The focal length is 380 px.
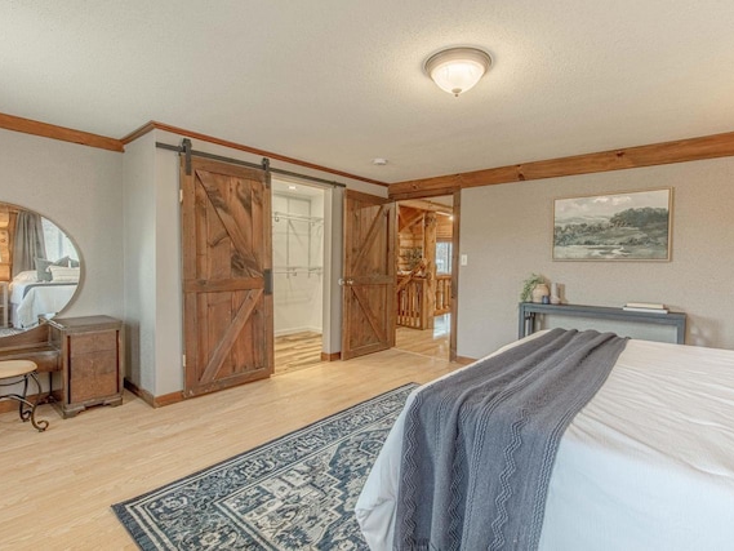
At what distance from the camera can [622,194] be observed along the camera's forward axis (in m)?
3.59

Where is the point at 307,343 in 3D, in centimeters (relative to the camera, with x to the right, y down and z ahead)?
(-91, 106, 587)

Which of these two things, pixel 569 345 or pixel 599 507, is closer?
pixel 599 507

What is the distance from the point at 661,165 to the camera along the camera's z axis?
340 centimetres

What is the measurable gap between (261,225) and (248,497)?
8.48 ft

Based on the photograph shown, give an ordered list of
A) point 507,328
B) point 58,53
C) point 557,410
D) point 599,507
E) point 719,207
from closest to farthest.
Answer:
point 599,507
point 557,410
point 58,53
point 719,207
point 507,328

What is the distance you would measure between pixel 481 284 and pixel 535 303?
0.80m

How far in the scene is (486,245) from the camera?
4515 mm

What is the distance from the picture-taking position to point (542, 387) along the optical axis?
152 cm

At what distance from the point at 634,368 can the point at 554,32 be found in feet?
5.68

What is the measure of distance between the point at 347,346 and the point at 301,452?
2.37 meters

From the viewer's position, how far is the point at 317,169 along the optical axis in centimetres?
447

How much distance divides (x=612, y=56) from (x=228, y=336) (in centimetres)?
363

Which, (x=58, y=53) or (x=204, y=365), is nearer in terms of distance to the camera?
(x=58, y=53)

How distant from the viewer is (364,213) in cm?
500

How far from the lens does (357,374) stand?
4236 millimetres

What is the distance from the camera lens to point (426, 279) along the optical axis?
7071 millimetres

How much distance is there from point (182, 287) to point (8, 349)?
145 centimetres

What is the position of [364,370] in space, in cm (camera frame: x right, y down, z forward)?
(-2, 111, 439)

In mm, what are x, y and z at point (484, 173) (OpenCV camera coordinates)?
(1408, -1218, 4447)

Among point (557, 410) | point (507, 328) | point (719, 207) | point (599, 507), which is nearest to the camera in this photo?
point (599, 507)

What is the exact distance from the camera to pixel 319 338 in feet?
20.7

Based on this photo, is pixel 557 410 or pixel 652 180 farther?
pixel 652 180
